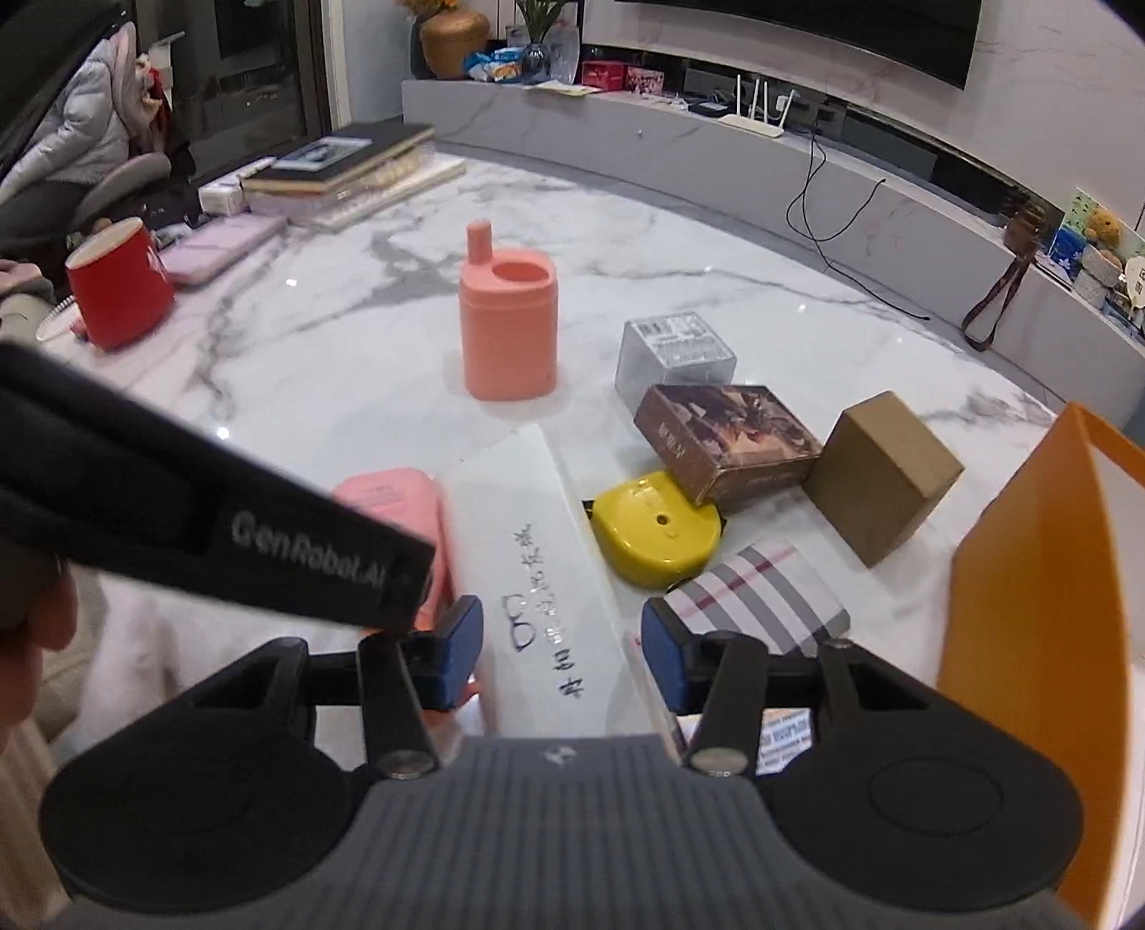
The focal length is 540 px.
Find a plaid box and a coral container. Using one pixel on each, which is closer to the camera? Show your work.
Plaid box: pixel (758, 599), depth ~ 20.2 cm
Coral container: pixel (508, 330), depth ~ 27.2 cm
Comparison: 20.2 < 27.2
Closer: plaid box
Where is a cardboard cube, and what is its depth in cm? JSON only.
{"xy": [883, 475], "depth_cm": 21.4}
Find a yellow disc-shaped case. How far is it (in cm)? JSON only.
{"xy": [654, 529], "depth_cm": 22.4}
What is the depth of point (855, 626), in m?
0.219
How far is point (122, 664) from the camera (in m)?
0.182
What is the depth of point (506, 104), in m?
1.739
